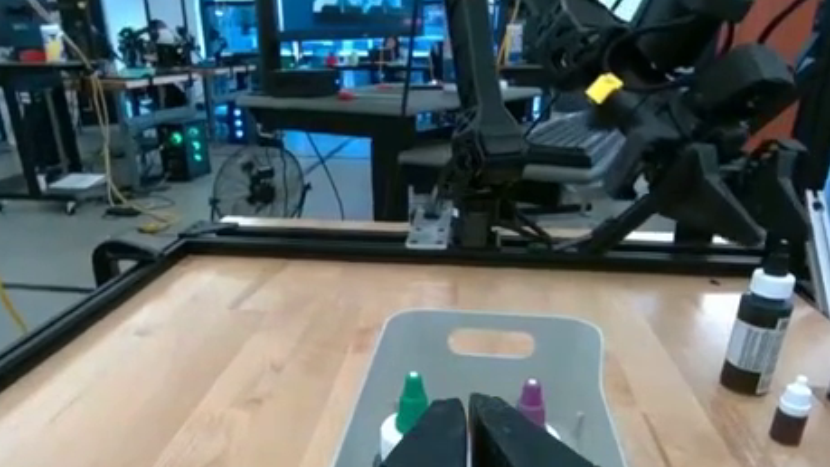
Q1. Suppose you tipped the photo onto its side so its top edge faced right. Which of the white cap at (794, 404) or the placed bottle at (767, 303) would sit nearer the left edge? Return JSON.
A1. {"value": "the white cap"}

Q2. If pixels are streamed from the bottom row upward, does the white cap at (794, 404) arrive after the placed bottle at (767, 303)? Return JSON.
A2. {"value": "no"}

Q3. Pulling the white cap at (794, 404) toward the side edge of the photo it's closest to: right or left? Return JSON.
A3. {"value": "right"}

Q4. If the camera pans left, does the placed bottle at (767, 303) leave the frame earlier or later than whatever is at the centre right now? Return JSON.
A4. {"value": "earlier"}

Q5. Would turning the camera right swing it toward or away from the placed bottle at (767, 303)? Return JSON.
A5. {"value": "toward"}

